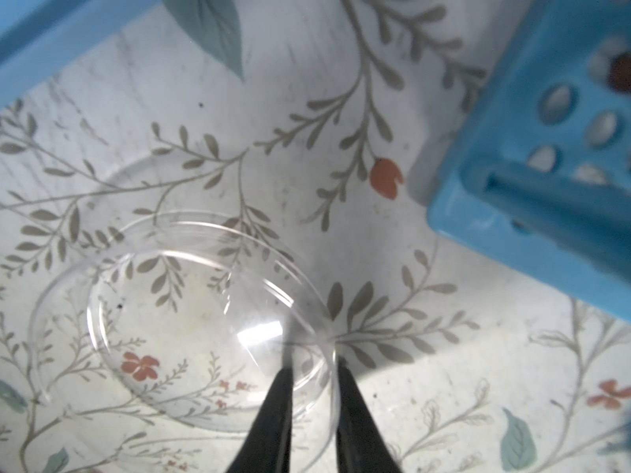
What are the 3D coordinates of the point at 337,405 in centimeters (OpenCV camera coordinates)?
(0.8, 5.8, 9.9)

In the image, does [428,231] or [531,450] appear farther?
[531,450]

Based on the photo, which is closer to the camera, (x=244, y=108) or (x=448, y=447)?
(x=244, y=108)

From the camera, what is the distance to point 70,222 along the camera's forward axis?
8.0cm

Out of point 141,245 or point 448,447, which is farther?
point 448,447

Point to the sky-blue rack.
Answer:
(564, 229)

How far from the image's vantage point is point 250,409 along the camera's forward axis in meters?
0.106

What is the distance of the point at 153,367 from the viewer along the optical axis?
10.1cm

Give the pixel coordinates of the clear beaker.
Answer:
(178, 319)

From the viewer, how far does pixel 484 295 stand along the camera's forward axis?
0.265ft

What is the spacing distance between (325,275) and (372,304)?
1.8cm

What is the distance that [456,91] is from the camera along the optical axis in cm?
6.1

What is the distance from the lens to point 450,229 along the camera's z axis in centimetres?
6.5

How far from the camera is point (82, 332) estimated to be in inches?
3.81

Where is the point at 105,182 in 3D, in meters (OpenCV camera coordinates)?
(-0.060, -0.015, 0.075)

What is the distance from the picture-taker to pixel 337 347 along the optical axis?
0.092 meters

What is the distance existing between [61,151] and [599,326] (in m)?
0.165

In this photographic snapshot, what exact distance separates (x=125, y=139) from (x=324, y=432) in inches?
4.62
